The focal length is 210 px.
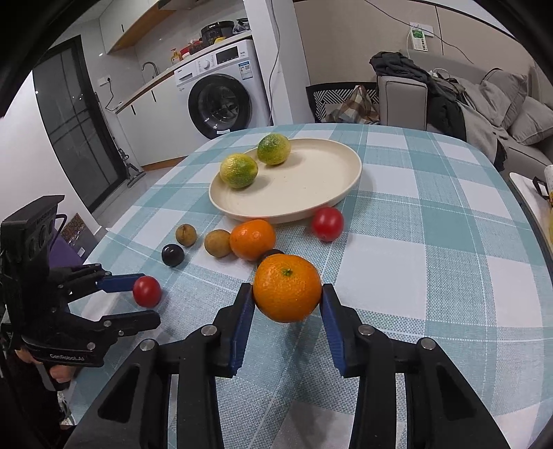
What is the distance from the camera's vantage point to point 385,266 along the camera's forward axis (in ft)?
0.504

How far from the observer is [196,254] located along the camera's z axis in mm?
203

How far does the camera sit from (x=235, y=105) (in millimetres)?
1063

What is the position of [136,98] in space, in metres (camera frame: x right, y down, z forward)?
(-1.187, -1.111, 1.069)

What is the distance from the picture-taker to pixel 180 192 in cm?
31.1

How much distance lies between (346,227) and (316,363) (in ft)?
0.400

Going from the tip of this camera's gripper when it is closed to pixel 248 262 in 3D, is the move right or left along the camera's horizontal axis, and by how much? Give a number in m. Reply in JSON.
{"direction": "left", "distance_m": 0.034}

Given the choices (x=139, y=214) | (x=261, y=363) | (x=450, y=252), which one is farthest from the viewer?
(x=139, y=214)

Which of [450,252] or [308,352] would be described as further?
[450,252]

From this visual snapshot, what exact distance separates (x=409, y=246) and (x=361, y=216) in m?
0.056

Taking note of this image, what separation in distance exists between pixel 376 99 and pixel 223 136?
119.3cm

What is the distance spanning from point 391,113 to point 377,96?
64.0cm

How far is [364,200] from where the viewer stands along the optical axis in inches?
8.34

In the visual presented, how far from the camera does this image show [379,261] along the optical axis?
0.517ft

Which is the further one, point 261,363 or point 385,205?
point 385,205

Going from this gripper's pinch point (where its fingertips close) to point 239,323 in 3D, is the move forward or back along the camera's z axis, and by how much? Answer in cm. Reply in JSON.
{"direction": "back", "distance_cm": 4.8}

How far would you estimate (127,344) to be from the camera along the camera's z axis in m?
0.137

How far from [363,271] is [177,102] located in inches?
58.89

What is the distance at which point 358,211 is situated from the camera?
20.2cm

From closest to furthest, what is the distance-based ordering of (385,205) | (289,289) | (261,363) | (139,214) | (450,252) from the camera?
(289,289) → (261,363) → (450,252) → (385,205) → (139,214)

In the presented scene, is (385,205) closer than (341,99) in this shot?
Yes

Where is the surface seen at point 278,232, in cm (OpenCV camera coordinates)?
(-0.7, -0.6, 20.0)

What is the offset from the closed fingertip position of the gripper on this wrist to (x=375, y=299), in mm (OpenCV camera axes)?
(62, 7, 8)

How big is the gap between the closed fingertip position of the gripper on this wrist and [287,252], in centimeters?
5.9

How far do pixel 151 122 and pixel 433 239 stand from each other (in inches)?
72.30

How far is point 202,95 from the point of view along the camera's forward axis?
3.097ft

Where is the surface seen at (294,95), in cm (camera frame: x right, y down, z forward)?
(4.6, -81.1, 99.6)
